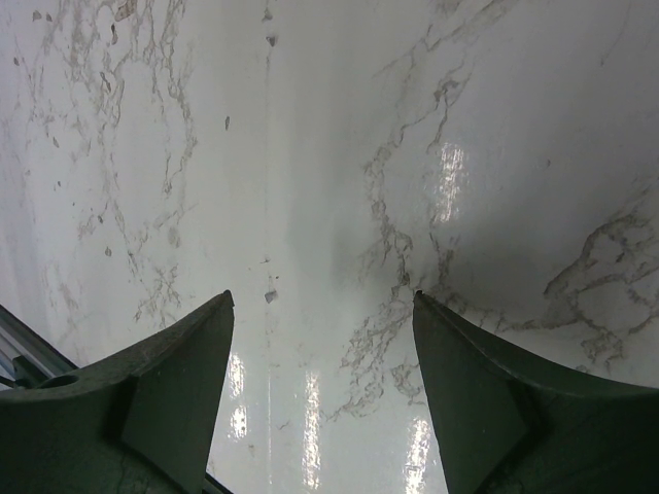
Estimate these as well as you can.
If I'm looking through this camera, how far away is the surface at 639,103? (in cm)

10.5

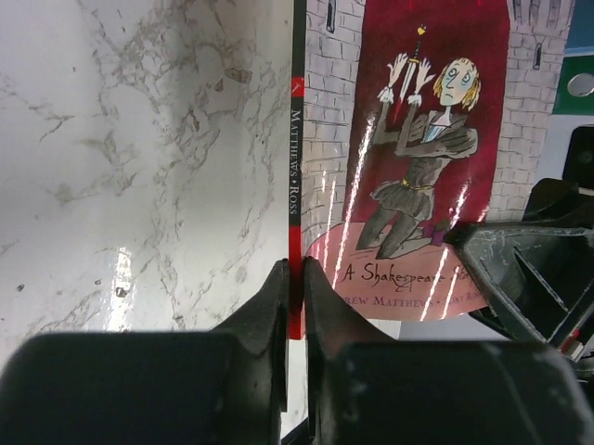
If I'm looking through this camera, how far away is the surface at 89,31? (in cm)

14.8

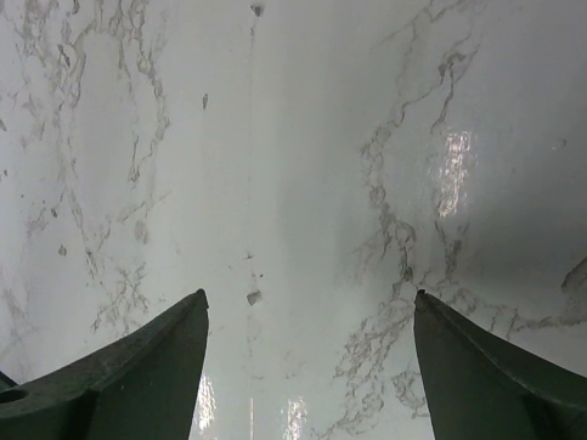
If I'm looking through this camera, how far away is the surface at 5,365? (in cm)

42.1

